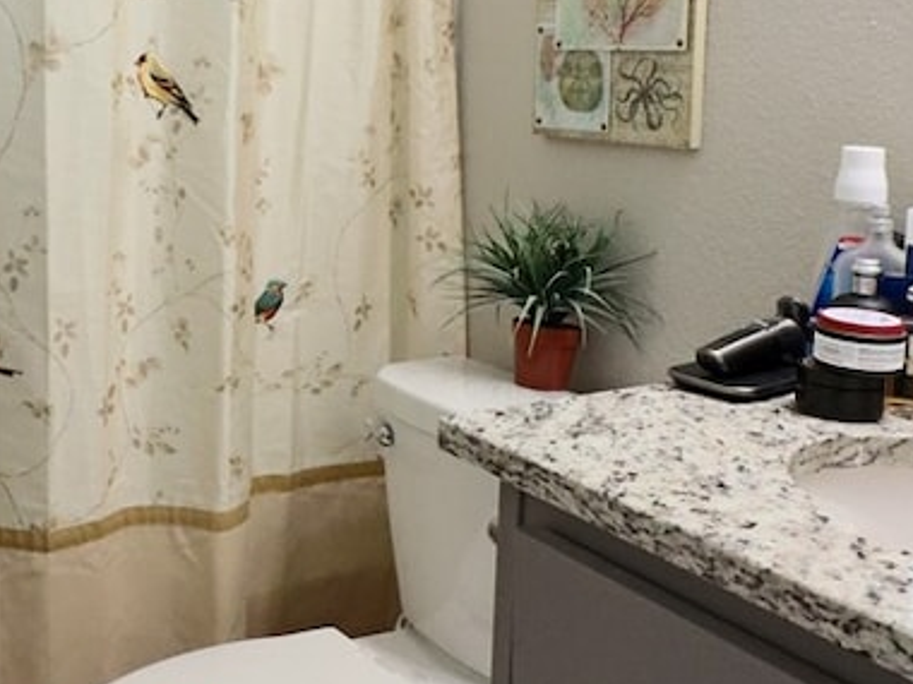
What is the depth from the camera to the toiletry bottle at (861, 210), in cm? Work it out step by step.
Edges: (856, 145), (828, 302)
Real size across the view ≈ 15.8 cm
Apparent size = √((856 - 828)² + (302 - 145)²) = 159 px
Focal length ≈ 1180 px
Depth = focal length · real size / apparent size = 1180 · 15.8 / 159 = 117.3 cm
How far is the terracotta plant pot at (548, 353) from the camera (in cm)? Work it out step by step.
Edges: (546, 324), (546, 393)
Real size across the view ≈ 9.3 cm
Apparent size = 393 - 324 = 69 px
Depth = focal length · real size / apparent size = 1180 · 9.3 / 69 = 159.0 cm
